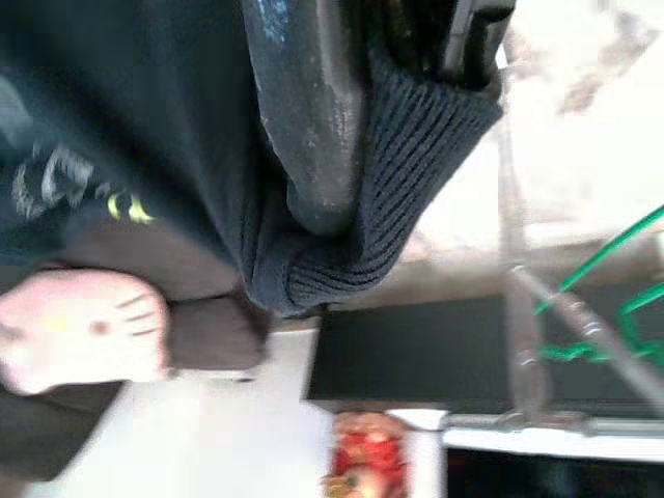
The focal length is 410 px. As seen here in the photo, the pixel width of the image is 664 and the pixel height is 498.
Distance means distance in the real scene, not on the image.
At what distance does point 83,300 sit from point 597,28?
1.15 m

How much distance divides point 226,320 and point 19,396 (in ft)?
1.88

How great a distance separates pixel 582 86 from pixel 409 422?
996mm

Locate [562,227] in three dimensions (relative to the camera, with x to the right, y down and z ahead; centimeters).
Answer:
(63.5, -6.4, 112.9)

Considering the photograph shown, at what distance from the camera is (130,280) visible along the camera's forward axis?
905 millimetres

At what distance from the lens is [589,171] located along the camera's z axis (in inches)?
37.84

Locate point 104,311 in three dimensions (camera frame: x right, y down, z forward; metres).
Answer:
(-0.505, 0.135, 0.899)

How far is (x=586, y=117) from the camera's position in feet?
2.83

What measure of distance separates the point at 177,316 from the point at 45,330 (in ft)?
0.92

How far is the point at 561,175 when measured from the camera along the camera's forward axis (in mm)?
984

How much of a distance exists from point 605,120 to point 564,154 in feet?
0.33

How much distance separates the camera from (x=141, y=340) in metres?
0.92

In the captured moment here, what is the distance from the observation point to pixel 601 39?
750mm

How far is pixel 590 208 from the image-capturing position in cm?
105.3

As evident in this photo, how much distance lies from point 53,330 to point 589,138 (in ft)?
4.13

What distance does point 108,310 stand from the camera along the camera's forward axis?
2.953 ft

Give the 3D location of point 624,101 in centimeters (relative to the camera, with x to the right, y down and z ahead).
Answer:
(58.9, -30.2, 82.7)

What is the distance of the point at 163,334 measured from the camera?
3.098 feet
